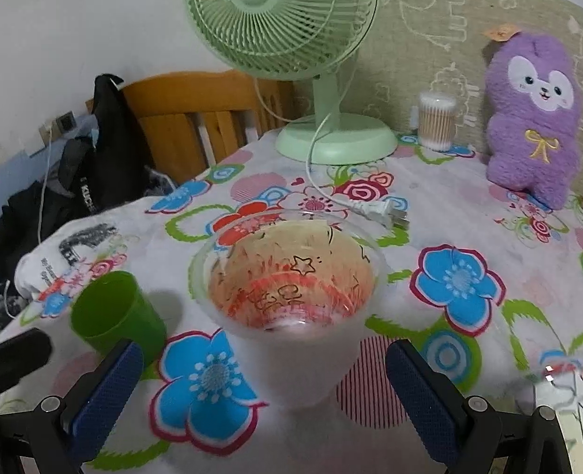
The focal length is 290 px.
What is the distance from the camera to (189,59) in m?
0.548

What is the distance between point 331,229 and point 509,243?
0.192 meters

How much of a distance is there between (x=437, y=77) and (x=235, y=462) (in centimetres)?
47.7

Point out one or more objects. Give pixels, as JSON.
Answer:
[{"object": "tipped-over clear container", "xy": [568, 413]}, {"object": "green cup", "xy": [116, 317]}, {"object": "clear printed cup", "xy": [290, 309]}]

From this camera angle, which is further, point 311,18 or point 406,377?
point 311,18

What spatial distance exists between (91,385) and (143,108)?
0.853 m

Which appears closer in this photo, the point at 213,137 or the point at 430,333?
the point at 430,333

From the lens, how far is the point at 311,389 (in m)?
0.125

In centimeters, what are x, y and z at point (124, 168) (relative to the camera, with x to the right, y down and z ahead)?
(-48.5, -21.2, 73.4)

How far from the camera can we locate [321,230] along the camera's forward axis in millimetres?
138

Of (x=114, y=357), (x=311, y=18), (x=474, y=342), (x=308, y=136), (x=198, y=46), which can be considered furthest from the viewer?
(x=198, y=46)

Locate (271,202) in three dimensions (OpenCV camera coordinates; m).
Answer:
(-0.019, -0.035, 0.286)

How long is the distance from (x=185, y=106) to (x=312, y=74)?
1.510 feet

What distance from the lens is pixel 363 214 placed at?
0.254 meters

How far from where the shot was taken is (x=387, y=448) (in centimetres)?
10.8

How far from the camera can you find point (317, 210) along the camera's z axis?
0.878 ft

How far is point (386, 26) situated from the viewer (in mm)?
327

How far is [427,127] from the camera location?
1.161 feet
